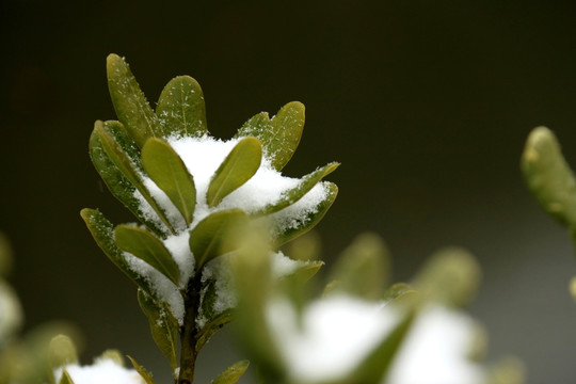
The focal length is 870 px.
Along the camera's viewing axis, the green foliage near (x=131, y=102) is 22 centimetres out.
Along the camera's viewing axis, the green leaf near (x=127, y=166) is 21 centimetres out.
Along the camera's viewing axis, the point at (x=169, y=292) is 23 centimetres out.
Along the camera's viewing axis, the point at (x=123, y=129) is 23 centimetres out.
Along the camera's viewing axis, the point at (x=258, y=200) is 22 centimetres out.
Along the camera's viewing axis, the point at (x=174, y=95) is 25 centimetres out.
